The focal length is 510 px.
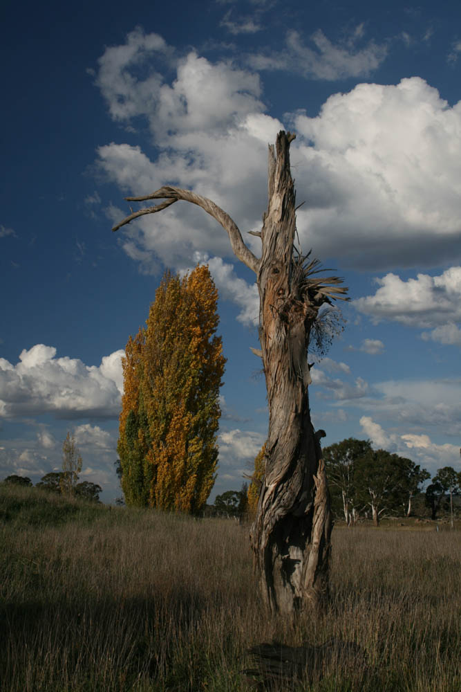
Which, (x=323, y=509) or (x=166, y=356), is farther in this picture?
(x=166, y=356)

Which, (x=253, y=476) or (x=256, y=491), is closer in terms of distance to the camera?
(x=253, y=476)

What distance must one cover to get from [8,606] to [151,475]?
13.3m

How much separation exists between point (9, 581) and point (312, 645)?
4.47m

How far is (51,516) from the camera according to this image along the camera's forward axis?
47.8 feet

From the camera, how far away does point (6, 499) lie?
15000 millimetres

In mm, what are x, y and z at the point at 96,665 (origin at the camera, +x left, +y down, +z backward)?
(1012, 2408, -3830)

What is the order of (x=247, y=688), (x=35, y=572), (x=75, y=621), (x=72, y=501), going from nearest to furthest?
(x=247, y=688)
(x=75, y=621)
(x=35, y=572)
(x=72, y=501)

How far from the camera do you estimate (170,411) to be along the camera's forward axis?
61.1ft

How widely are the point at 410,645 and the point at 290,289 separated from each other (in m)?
3.71

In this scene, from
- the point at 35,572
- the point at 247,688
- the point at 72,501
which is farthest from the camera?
the point at 72,501

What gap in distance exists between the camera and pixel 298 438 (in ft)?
17.7

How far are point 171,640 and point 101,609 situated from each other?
1063 millimetres

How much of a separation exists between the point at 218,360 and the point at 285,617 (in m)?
15.1

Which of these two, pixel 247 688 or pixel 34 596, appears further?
pixel 34 596

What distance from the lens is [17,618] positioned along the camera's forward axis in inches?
207

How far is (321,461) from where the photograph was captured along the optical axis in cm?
571

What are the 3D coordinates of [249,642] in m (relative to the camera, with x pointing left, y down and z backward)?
(-0.17, 2.60, -4.45)

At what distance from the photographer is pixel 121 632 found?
4.29m

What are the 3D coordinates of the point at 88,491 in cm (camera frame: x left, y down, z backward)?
(1290, 1318, -4597)

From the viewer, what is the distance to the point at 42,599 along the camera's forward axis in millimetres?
5848

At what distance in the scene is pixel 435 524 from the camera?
47938 millimetres

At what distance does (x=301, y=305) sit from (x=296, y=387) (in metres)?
0.95
